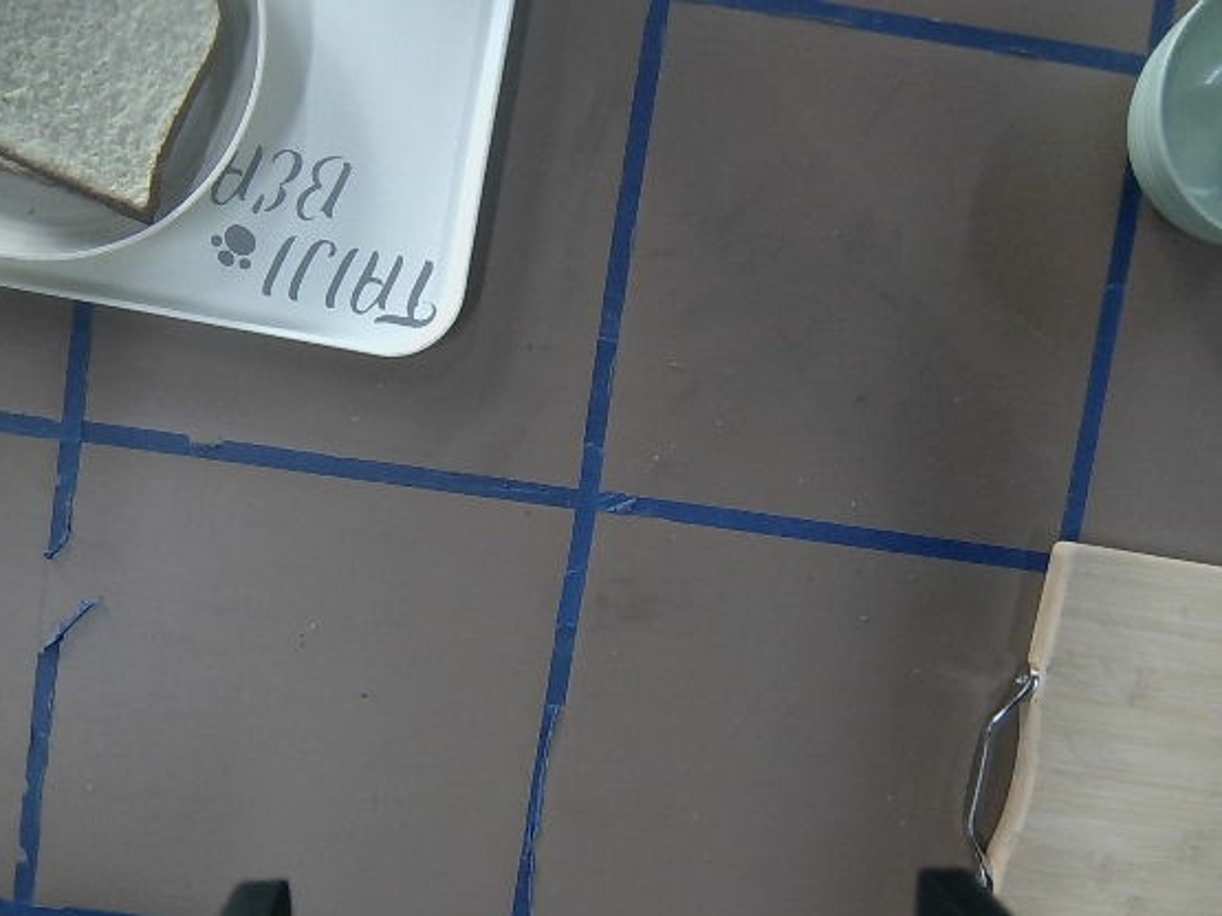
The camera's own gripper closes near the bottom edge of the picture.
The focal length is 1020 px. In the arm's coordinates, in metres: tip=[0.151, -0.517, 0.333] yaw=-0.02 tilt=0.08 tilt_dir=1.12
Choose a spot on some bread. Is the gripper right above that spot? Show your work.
Bread: pixel (73, 89)
Spot straight below the gripper: (525, 623)
Error right in the picture ≈ -0.188 m
Error up in the picture ≈ 0.236 m
Picture right, in the arm's axes = (cos(yaw), sin(yaw)) = (cos(-0.02), sin(-0.02)) = (1.000, -0.020)
Picture up, in the arm's axes = (-sin(yaw), cos(yaw)) = (0.020, 1.000)
Move = error right * picture right + error up * picture up = -0.188 * (1.000, -0.020) + 0.236 * (0.020, 1.000) = (-0.183, 0.240) m
Target = tip + move = (0.151, -0.517) + (-0.183, 0.240) = (-0.032, -0.277) m
Distance to move = sqrt((-0.183)^2 + 0.240^2) = 0.302 m
Lined up (within 0.02 m)? 0.302 >= 0.02, so no
